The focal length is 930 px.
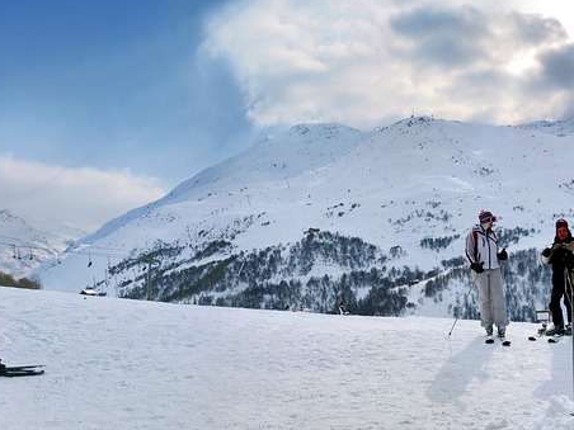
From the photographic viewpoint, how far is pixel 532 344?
1525 centimetres

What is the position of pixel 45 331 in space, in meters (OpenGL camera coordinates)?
(-5.07, -2.46, -19.84)

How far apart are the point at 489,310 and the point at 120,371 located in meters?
6.52

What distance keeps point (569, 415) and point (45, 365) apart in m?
10.5

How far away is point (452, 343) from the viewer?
15994mm

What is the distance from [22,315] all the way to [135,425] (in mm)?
9469

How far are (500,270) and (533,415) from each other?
5.49 metres

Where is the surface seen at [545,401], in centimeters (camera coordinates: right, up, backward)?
(316, -228, -1123)

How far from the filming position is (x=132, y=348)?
17.9 m

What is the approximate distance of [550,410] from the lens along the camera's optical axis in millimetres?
10335

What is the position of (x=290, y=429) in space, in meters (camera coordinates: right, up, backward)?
(0.05, -2.68, -11.65)

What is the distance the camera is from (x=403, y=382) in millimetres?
13141

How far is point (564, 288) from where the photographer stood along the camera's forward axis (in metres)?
14.6

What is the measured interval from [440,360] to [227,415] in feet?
12.0

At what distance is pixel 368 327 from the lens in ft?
59.9

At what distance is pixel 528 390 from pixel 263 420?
11.4ft

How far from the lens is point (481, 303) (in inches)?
631

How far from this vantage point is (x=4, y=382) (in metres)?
16.2
